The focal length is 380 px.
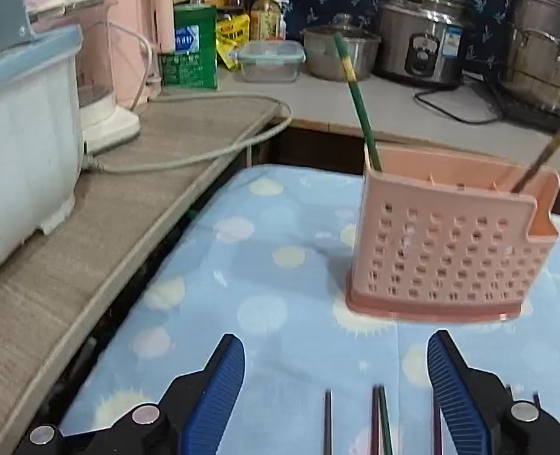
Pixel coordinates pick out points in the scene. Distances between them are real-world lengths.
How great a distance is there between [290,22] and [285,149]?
0.639 metres

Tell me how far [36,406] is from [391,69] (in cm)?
91.8

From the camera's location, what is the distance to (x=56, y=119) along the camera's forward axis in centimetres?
28.9

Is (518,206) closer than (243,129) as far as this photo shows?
Yes

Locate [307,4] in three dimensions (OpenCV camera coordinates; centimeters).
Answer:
(6.7, -71.5, 107.5)

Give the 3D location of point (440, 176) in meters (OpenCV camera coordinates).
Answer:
(0.142, -0.047, 0.316)

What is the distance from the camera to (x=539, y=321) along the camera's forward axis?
0.322 meters

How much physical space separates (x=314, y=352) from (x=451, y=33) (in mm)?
791

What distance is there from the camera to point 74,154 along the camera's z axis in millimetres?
328

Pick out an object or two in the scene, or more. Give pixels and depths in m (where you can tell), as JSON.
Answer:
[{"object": "pink perforated holder", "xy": [448, 245], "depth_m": 0.288}, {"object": "green chopstick", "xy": [358, 108]}, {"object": "spotted blue cloth", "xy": [234, 270], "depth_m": 0.395}]

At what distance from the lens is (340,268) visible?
398 mm

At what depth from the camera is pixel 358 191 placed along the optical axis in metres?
0.521

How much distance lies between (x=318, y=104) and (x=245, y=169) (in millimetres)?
225

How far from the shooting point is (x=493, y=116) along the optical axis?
0.734m

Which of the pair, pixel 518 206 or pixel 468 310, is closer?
pixel 518 206

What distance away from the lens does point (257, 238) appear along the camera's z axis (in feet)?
1.429

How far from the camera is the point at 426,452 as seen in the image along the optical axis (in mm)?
233

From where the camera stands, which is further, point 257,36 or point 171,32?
point 257,36
